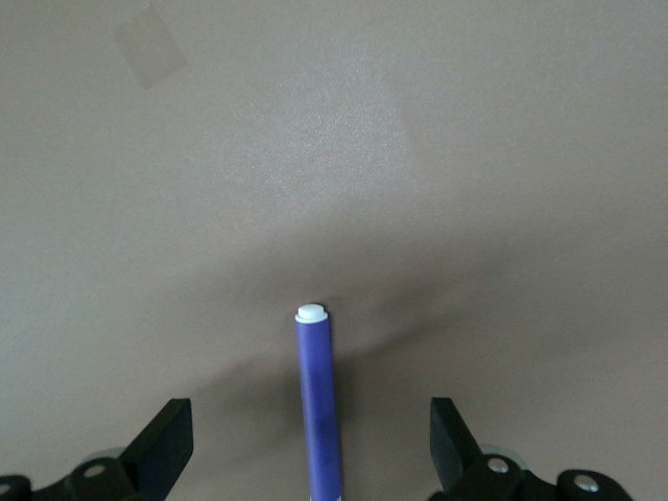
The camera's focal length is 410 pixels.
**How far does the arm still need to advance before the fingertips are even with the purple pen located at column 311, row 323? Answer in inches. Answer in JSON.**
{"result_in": 0.8}

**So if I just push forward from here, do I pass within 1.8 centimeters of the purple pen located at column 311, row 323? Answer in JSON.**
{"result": false}

